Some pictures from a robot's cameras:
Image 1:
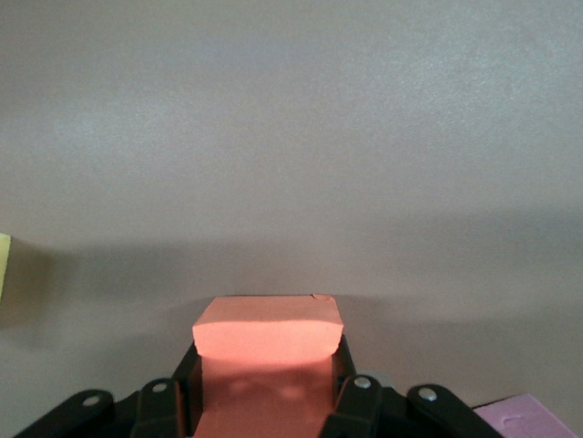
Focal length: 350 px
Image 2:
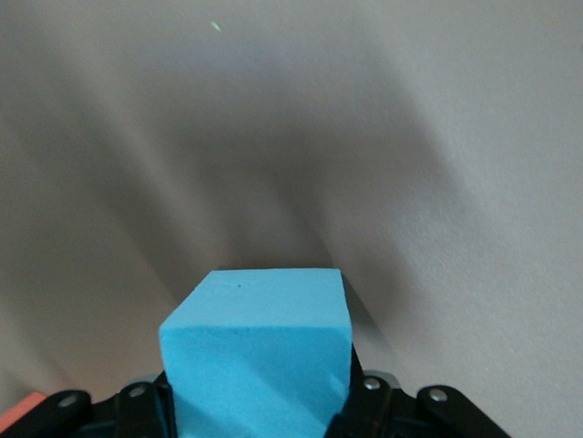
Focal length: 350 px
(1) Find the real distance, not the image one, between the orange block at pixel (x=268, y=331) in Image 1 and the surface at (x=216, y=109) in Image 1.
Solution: Somewhere around 0.119 m.
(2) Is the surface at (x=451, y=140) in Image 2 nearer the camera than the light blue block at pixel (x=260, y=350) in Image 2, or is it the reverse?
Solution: That would be the light blue block at pixel (x=260, y=350) in Image 2.
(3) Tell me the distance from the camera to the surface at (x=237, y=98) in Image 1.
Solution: The surface at (x=237, y=98) in Image 1 sits about 0.185 m away.
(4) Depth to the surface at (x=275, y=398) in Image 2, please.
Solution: It's about 0.107 m away.
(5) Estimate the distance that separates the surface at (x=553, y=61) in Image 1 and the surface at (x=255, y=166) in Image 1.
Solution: I get 0.159 m.
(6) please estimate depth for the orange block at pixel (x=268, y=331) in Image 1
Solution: Roughly 0.128 m from the viewpoint.
